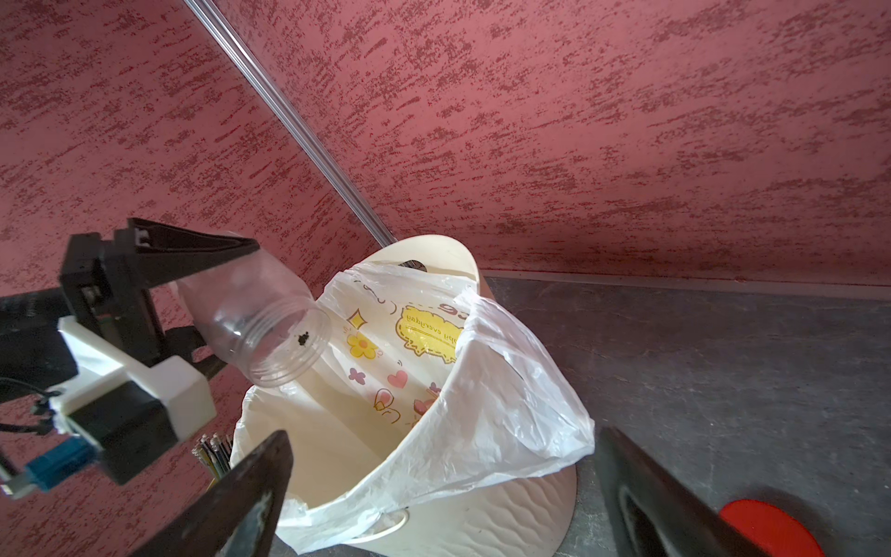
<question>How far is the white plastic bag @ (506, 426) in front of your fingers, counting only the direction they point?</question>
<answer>71 millimeters</answer>
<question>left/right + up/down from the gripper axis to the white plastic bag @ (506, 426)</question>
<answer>right by 40 millimeters, down by 78 millimeters</answer>
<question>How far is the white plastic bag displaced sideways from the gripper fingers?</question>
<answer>right by 40 millimeters</answer>
